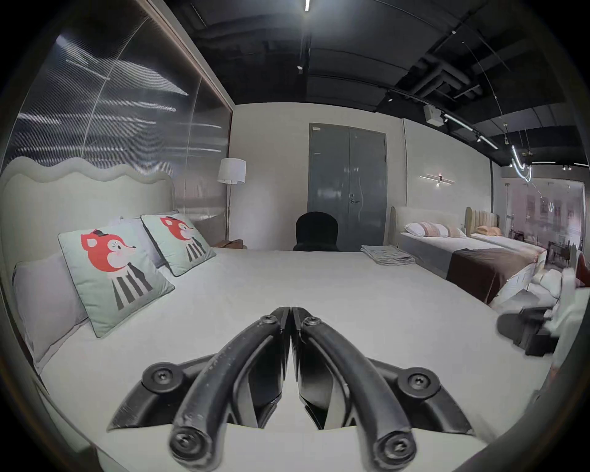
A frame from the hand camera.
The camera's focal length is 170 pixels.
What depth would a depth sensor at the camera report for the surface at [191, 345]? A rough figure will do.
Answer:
0.3 m
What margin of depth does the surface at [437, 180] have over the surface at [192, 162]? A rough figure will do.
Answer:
1.1 m
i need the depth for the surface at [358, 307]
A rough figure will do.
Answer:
0.6 m
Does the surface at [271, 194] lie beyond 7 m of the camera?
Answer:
nope
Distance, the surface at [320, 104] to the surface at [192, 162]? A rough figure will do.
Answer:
2.4 m
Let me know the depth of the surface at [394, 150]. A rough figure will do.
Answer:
2.7 m
